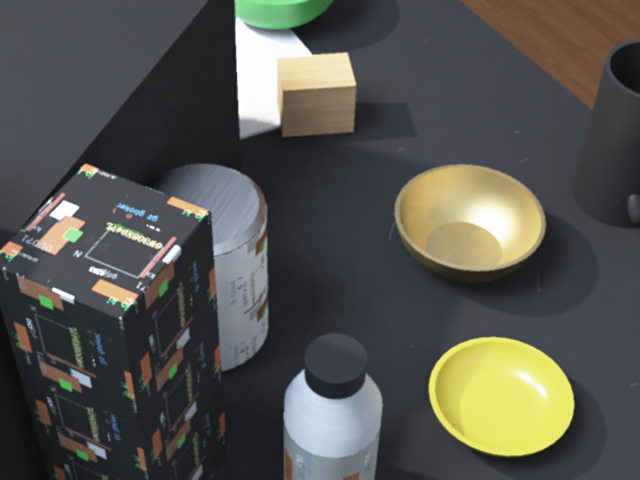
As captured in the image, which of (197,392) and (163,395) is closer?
(163,395)

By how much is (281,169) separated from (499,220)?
0.161 meters

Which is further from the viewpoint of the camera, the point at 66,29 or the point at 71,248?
the point at 66,29

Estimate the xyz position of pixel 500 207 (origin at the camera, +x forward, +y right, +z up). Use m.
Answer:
(0.743, 0.123, 0.022)

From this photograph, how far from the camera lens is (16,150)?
0.541 m

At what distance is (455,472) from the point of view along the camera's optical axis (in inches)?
24.25

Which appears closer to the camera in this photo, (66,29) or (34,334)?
(34,334)

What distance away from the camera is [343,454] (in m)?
0.538

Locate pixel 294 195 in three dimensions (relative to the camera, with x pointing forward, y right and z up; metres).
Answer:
(0.769, -0.018, 0.031)

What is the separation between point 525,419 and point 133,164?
0.269 metres

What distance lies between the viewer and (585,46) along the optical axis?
2.280m

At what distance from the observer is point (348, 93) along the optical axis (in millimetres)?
788

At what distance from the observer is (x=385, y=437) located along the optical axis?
63.1 cm

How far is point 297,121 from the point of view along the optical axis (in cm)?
80.0

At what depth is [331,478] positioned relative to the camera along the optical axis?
55.2 centimetres

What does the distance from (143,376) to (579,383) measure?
301 mm

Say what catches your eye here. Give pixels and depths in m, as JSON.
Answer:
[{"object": "bottle", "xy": [332, 414], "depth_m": 0.525}, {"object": "bowl", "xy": [501, 397], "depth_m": 0.648}]

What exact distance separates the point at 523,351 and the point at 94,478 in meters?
0.264
